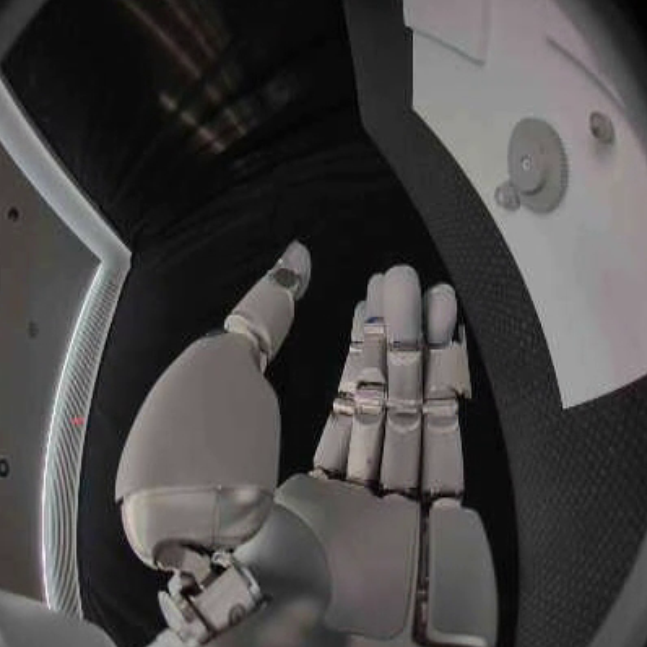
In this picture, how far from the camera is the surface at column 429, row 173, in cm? 30 cm
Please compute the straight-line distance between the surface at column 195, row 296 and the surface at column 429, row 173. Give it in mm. 1157 mm
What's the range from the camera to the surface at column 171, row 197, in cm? 141 cm
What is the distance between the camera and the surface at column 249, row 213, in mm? 1184 mm
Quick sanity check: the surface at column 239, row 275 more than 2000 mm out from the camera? no
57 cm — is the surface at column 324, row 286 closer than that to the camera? no
